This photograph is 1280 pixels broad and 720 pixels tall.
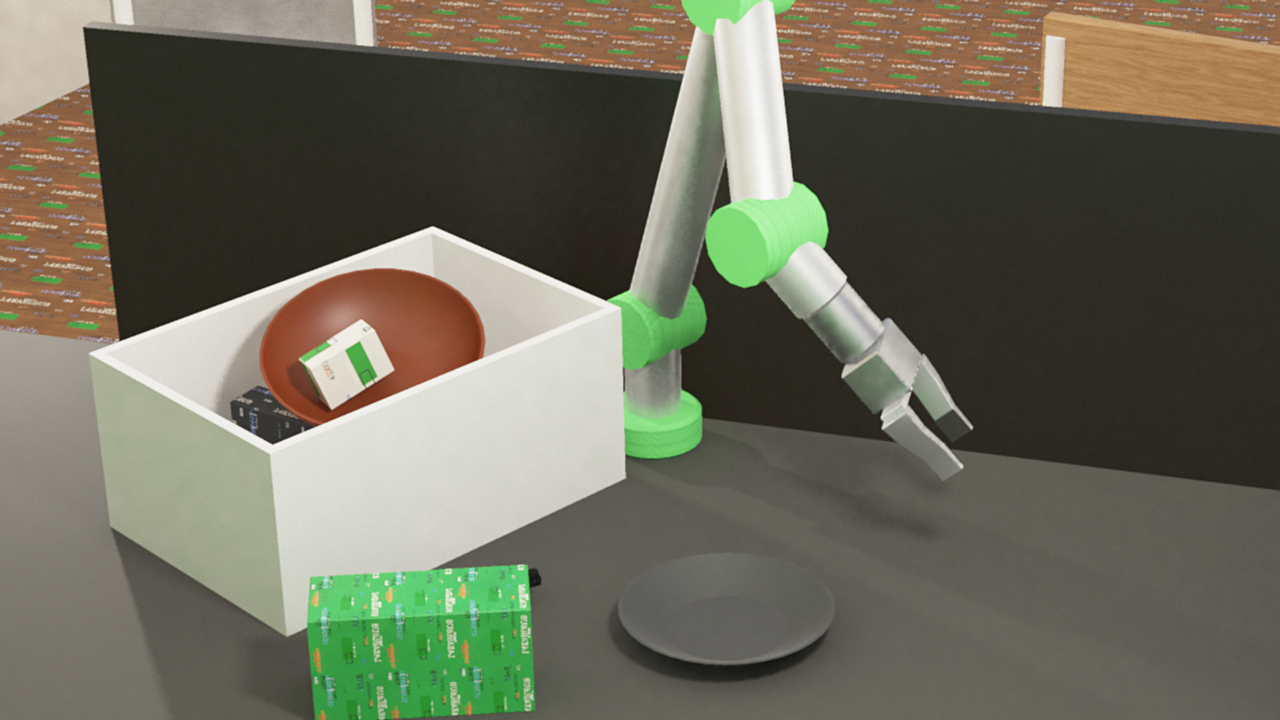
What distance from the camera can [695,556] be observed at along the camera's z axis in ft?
7.383

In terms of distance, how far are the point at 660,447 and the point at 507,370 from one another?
0.226 m

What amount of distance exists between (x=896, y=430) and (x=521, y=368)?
33.5 cm

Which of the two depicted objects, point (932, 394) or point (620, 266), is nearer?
point (932, 394)

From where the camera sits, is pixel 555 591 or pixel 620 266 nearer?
pixel 555 591

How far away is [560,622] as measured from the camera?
2.207m

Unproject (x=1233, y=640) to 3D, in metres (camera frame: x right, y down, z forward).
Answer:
(0.479, 0.226, 2.161)

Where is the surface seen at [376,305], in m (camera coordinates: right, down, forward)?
(-0.235, -0.049, 2.394)

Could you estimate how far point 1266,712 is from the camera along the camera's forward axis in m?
2.068

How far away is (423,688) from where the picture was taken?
6.800 feet

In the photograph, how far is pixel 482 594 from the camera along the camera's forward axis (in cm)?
207.0

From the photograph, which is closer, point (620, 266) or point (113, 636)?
point (113, 636)

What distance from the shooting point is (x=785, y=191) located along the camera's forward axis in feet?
7.106

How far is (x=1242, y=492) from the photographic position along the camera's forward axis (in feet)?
7.810

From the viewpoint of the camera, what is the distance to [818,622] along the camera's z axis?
2.163 meters

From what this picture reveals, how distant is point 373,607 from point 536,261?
0.842 metres

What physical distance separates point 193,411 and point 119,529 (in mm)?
218
